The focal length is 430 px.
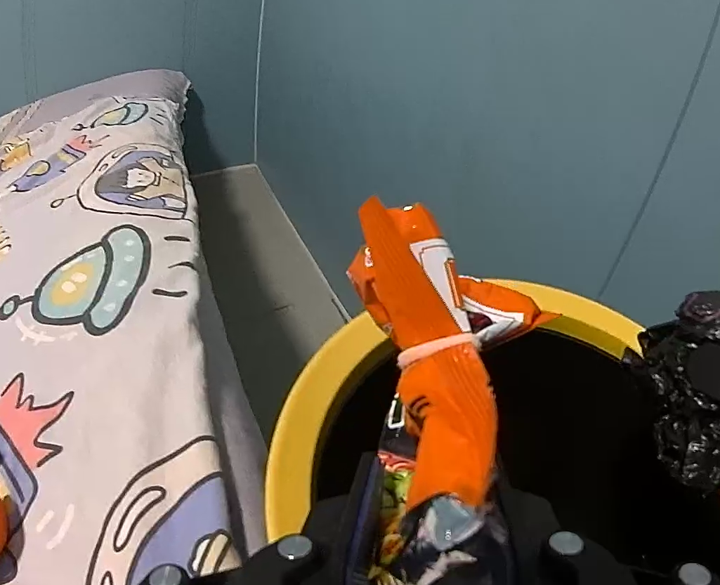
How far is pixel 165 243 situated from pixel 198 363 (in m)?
0.18

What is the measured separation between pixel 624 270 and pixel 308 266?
91.2 cm

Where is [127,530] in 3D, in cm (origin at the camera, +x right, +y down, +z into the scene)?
(-13.4, 12.1, 18.5)

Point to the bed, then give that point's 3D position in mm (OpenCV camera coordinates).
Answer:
(99,373), at (-192, 49, 270)

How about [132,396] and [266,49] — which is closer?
[132,396]

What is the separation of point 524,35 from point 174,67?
134.4 cm

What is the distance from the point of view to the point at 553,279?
0.42 meters

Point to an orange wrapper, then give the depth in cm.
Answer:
(443, 401), 11.4 cm

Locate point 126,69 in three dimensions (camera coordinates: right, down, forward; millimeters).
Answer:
(-837, -798, 1201)

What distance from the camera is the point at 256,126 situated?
5.139ft

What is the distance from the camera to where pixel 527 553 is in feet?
0.22

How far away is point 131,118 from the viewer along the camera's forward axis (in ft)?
2.35

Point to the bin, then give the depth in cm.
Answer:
(289,443), 16.6 cm

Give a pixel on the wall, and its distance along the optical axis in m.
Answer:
[570,92], 0.348 m

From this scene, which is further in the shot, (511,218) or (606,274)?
(511,218)

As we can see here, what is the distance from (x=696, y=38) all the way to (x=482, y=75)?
0.27 m

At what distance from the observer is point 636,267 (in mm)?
324

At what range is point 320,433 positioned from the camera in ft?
0.59

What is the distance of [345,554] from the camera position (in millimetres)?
72

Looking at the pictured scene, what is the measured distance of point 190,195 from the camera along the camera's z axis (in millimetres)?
551

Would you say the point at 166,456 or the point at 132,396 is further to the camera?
the point at 132,396
